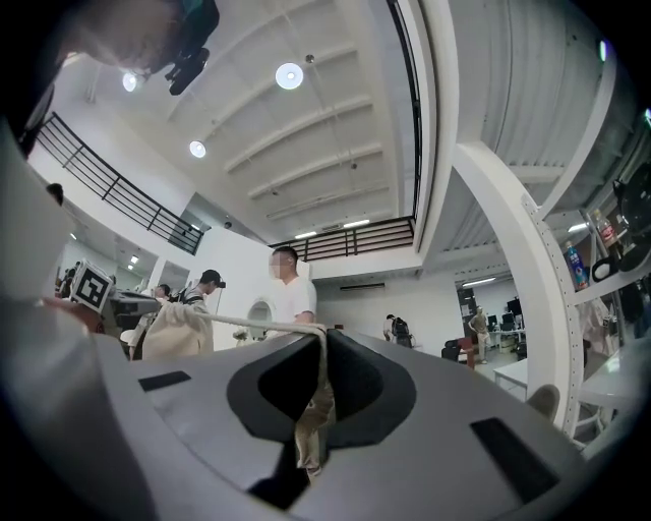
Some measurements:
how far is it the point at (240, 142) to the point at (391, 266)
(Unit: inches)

236.7 in

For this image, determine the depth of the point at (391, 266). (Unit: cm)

317.1 cm

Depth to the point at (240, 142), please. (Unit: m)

4.163 m

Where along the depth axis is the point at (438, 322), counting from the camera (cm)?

324.5 cm

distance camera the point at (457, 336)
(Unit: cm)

291.6 cm

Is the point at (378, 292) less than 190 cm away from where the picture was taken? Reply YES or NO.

NO

